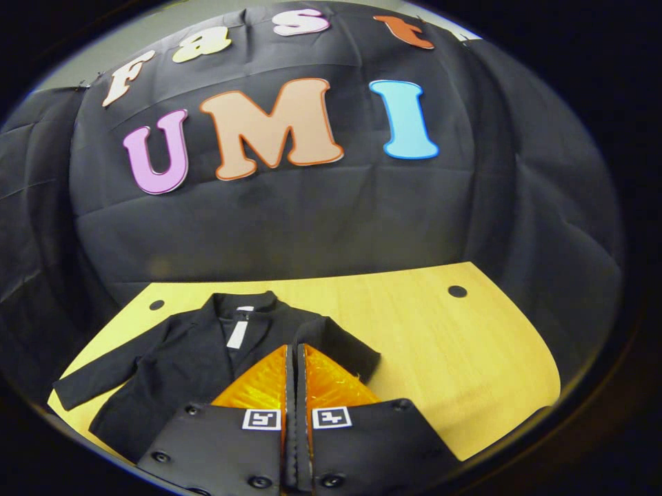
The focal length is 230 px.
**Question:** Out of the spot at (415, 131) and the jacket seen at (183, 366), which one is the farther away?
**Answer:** The spot at (415, 131)

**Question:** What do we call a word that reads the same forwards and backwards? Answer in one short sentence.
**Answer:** A word that reads the same both ways is called a palindrome.

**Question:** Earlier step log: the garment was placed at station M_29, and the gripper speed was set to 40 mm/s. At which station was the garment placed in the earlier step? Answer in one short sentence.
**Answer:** The garment was placed at station M_29.

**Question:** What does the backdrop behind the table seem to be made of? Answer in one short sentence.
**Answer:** It seems to be made of dark fabric.

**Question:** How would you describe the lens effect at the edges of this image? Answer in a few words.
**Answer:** Fisheye distortion with dark, rounded edges.

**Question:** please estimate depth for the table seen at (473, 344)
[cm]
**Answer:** 34.8 centimeters

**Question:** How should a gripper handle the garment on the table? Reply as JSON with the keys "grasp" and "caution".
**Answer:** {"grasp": "pinch a fold of the fabric gently", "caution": "lift slowly so it does not snag or drag"}

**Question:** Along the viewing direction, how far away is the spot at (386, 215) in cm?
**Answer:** 63.6 centimeters

